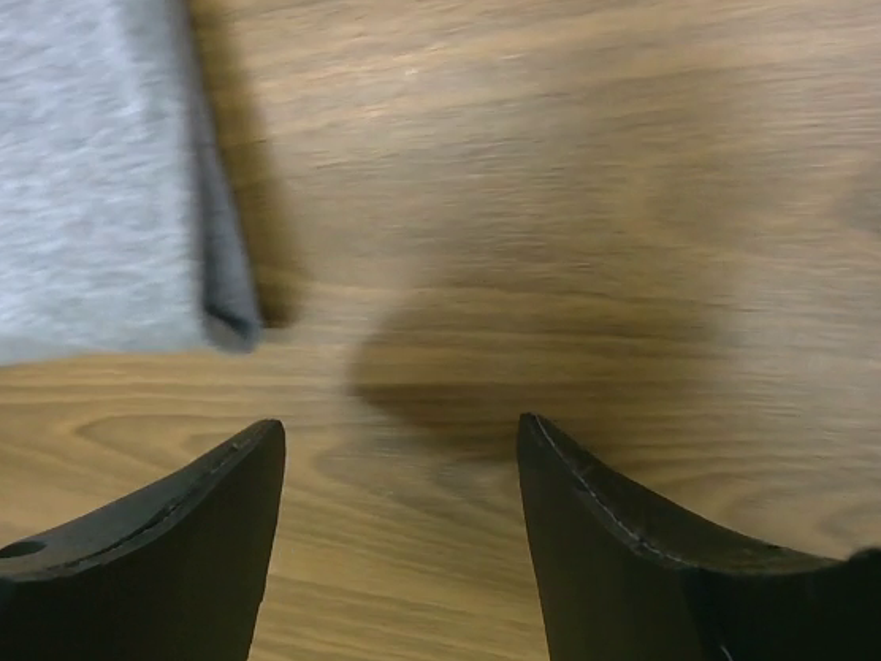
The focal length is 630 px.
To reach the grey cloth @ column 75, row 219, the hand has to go left.
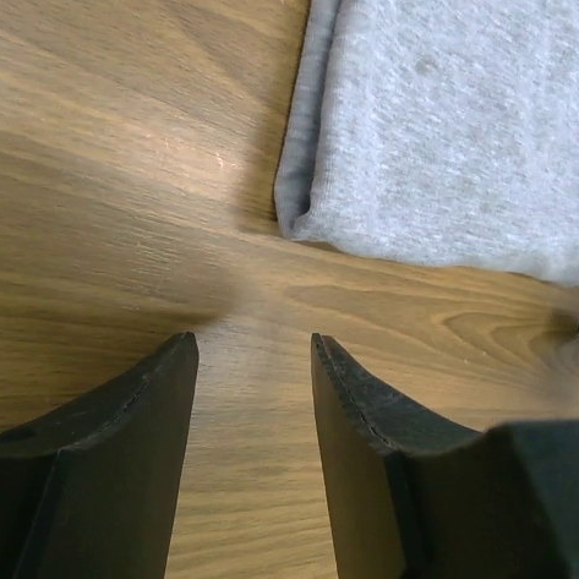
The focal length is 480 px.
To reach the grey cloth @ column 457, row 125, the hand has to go right.
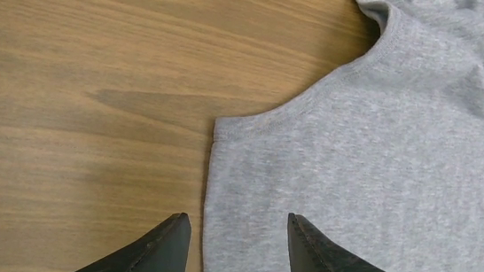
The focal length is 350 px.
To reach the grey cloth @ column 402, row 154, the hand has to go right.
